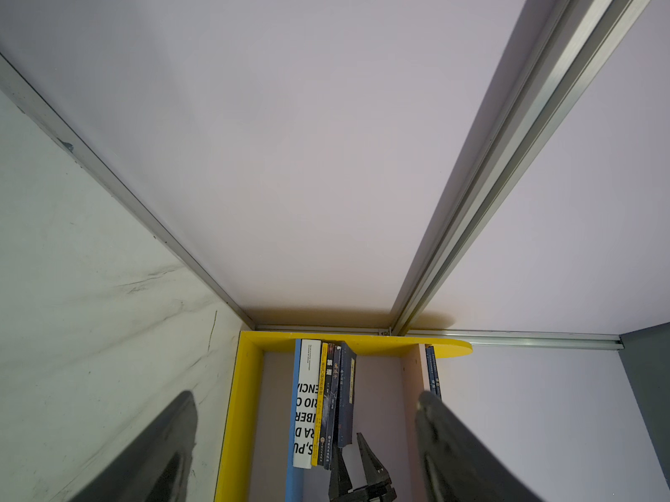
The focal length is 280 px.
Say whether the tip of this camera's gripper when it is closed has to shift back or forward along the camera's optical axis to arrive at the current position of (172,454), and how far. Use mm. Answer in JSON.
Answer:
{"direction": "back", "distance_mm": 20}

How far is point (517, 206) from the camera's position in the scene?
0.347 meters

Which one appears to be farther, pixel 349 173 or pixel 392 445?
pixel 392 445

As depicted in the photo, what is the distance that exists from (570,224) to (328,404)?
19.02 inches

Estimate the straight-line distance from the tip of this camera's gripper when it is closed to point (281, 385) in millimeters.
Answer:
761

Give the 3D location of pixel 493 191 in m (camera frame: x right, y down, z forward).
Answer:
(0.152, -0.054, 0.291)

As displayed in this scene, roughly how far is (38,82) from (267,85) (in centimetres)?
19.2

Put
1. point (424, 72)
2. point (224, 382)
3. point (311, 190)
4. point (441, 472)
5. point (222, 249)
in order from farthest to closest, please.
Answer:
point (224, 382) > point (222, 249) > point (311, 190) > point (424, 72) > point (441, 472)

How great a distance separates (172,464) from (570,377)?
988mm

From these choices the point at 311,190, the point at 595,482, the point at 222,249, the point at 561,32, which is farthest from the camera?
the point at 595,482

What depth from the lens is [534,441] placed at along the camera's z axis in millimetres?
730

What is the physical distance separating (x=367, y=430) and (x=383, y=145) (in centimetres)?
69.0

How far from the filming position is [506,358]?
31.73 inches

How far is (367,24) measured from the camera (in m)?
0.188

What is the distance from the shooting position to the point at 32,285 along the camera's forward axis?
0.646 feet

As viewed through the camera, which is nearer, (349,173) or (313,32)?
(313,32)

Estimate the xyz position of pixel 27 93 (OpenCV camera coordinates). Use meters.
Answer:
(-0.248, -0.118, 0.202)

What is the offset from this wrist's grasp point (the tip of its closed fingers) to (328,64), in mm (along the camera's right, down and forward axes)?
(4, -179, 114)

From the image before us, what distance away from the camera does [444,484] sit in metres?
0.083

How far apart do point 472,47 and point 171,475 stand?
268mm

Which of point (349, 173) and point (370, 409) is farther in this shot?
point (370, 409)

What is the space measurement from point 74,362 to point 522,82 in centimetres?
41.9

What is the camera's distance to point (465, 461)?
7.1cm

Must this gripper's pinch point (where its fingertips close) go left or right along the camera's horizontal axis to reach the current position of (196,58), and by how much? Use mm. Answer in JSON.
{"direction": "left", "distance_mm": 95}

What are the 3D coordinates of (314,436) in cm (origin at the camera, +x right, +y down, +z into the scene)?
(-4.3, 33.3, 54.9)

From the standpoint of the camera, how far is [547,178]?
308mm

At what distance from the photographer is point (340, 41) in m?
0.196
